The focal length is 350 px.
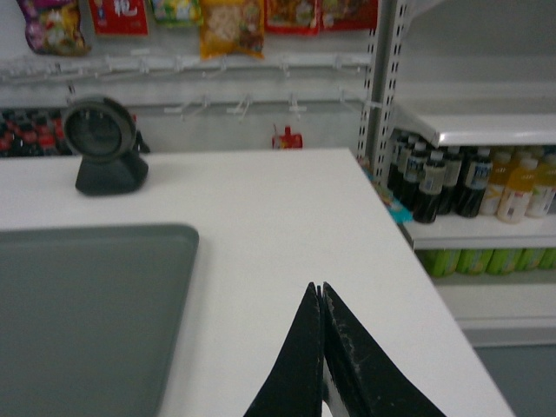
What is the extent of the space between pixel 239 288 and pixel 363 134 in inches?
37.19

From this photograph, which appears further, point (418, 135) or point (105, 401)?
point (418, 135)

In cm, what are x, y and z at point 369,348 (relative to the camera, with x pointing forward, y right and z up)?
(7.5, 1.8, -2.9)

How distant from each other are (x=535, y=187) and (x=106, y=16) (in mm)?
1312

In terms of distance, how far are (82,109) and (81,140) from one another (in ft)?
0.16

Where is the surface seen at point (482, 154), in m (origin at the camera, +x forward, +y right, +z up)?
(0.974, 0.559, 0.170)

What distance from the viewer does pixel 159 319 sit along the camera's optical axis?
1.016 ft

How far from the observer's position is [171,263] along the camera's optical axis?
0.38 meters

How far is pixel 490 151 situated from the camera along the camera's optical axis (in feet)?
3.31

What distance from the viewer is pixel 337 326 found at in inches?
3.19

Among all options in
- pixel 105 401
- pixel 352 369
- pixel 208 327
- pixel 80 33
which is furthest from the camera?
pixel 80 33

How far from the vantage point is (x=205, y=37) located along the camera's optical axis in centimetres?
98.8

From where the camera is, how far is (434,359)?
276mm

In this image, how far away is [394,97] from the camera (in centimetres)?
111.1

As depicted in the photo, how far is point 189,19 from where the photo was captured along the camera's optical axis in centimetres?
94.7

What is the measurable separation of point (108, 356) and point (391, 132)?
42.18 inches

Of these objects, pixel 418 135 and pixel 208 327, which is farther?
pixel 418 135
